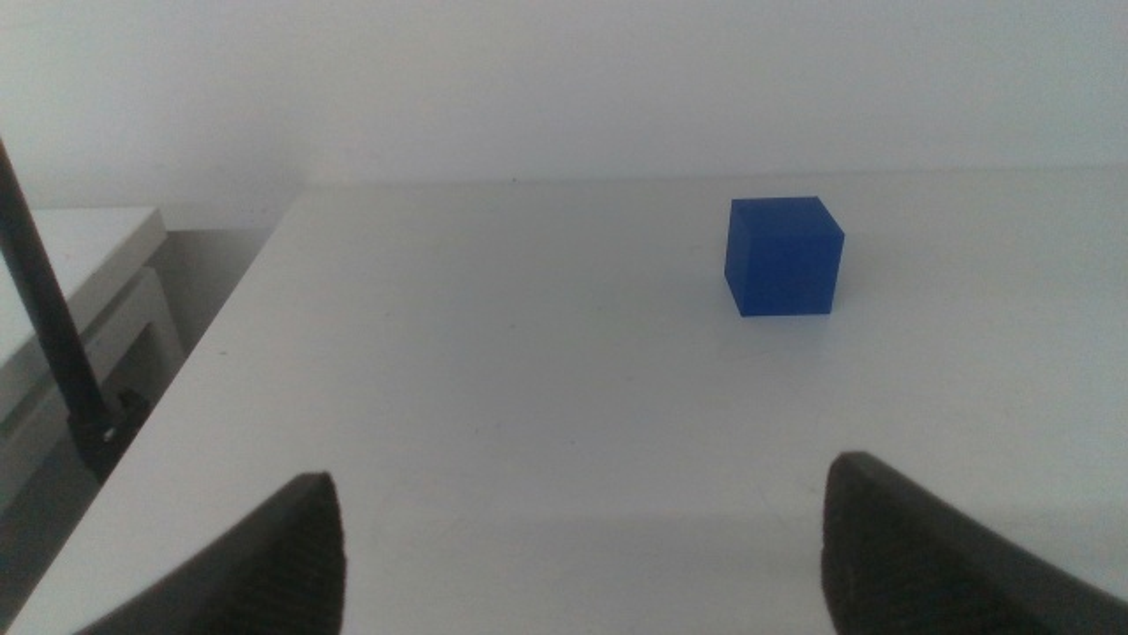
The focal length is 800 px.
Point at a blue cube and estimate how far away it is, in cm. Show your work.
Location: (785, 231)
Endpoints: (784, 198), (784, 314)
Size in the image = 314 - 198 = 116 px
Real size ≈ 6.9 cm
Depth = focal length × real size / size in the image = 800 × 6.9 / 116 = 47.6 cm
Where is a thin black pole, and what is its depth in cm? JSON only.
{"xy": [25, 254], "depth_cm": 41.2}
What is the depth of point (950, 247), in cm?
52.7
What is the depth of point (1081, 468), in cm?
34.5
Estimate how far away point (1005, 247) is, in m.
0.52
